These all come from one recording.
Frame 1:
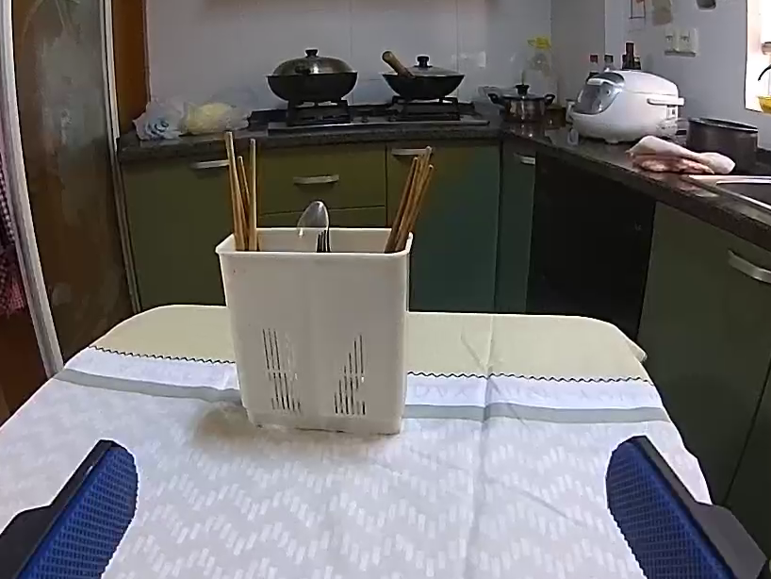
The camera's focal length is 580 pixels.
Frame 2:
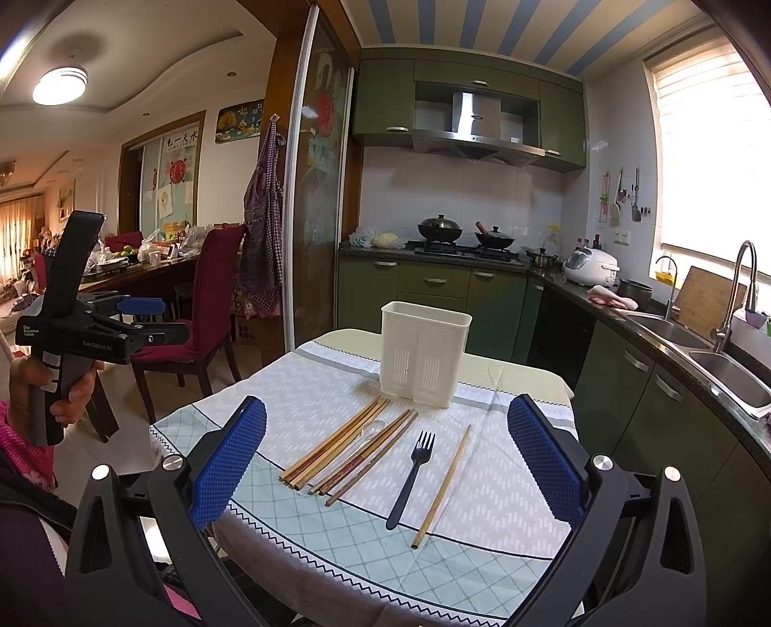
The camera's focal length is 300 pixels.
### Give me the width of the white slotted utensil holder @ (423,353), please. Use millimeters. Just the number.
134

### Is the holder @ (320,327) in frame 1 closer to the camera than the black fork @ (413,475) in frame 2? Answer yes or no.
no

